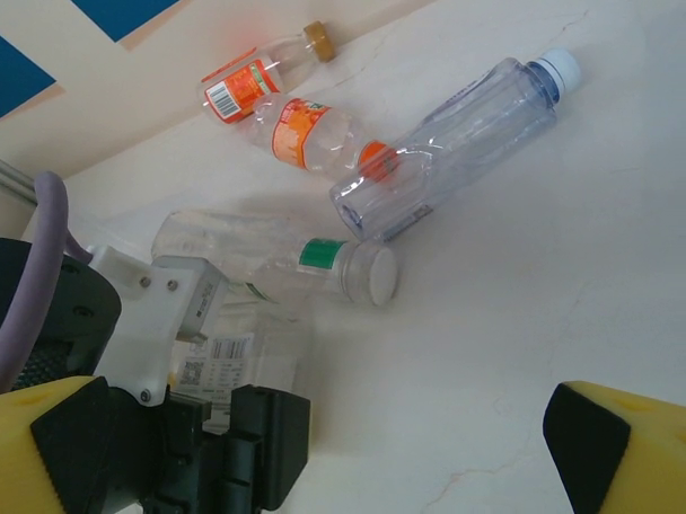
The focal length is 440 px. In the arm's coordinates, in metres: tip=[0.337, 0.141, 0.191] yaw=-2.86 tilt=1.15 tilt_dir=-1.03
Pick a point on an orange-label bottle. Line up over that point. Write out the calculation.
Orange-label bottle: at (300, 114)
Where the gripper would land: (506, 488)
Gap right in the picture ~ -0.096 m
Gap up in the picture ~ 0.282 m
Picture right, in the arm's axes = (cos(yaw), sin(yaw)) = (cos(-2.86), sin(-2.86)) = (-0.961, -0.278)
Picture up, in the arm's axes = (-sin(yaw), cos(yaw)) = (0.278, -0.961)
Move = gap right * picture right + gap up * picture up = -0.096 * (-0.961, -0.278) + 0.282 * (0.278, -0.961) = (0.171, -0.244) m
Target = tip + move = (0.337, 0.141) + (0.171, -0.244) = (0.508, -0.103) m
Distance to move = sqrt(0.171**2 + (-0.244)**2) = 0.298 m
Lined up to begin with (within 0.02 m)? 0.298 >= 0.02, so no
